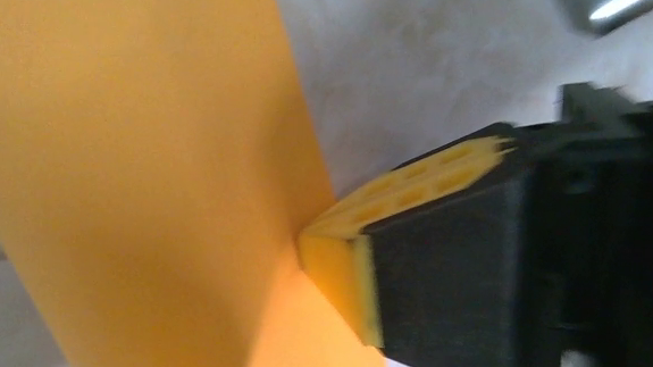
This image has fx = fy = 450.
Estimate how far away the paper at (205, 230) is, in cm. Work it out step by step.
Real span: about 8.6 cm
Edge pixels: (25, 286), (331, 192)
Apparent span = sqrt((331 - 25)^2 + (286 - 192)^2) = 320 px
Distance = focal length * real span / apparent span = 450 * 8.6 / 320 = 12.1 cm
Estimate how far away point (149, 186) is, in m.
0.114
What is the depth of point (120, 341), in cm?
11.4
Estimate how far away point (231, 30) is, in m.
0.120
